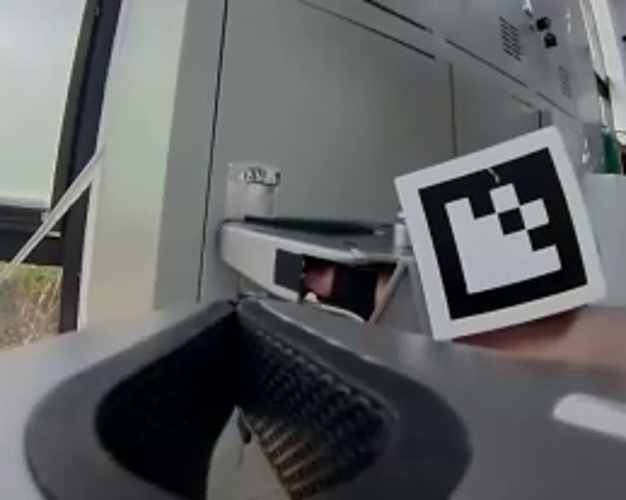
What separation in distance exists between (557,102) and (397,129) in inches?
21.33

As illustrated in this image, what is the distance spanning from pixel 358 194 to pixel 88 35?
0.86 m

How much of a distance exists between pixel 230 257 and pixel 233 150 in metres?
0.07

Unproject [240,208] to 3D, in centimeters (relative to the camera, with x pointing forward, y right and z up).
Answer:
(24.9, -4.9, 2.7)

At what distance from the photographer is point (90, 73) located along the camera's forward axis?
712 millimetres

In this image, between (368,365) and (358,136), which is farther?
(358,136)

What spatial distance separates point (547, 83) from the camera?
62.0cm

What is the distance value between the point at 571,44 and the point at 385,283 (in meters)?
1.04

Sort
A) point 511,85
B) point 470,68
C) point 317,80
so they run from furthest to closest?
point 511,85
point 470,68
point 317,80

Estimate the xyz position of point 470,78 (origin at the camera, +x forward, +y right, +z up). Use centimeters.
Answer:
(42.8, 21.1, 20.6)

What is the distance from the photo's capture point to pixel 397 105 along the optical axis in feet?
1.12

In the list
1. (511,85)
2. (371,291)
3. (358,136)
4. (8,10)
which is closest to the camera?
(371,291)

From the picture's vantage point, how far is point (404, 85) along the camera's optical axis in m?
0.35

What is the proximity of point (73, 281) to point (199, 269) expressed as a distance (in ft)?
2.35

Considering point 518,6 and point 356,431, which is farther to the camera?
point 518,6

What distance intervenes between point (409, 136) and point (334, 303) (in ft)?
0.78

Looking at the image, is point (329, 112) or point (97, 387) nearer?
point (97, 387)

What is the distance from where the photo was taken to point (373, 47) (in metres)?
0.31

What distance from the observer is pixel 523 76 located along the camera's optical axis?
54.1cm

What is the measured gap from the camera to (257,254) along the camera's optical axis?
20.2cm

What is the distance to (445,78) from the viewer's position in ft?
1.29

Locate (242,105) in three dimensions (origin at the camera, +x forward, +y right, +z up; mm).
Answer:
(239, -48, 101)

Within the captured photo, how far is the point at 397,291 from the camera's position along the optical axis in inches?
6.30
